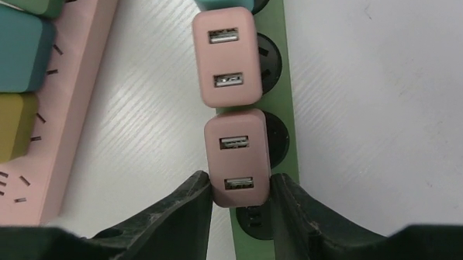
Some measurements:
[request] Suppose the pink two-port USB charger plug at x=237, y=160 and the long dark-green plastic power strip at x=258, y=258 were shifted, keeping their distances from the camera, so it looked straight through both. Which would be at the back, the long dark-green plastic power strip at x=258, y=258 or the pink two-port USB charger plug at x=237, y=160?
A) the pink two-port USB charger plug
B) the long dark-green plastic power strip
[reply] B
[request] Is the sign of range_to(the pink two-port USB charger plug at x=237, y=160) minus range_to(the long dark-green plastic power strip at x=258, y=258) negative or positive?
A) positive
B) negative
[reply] B
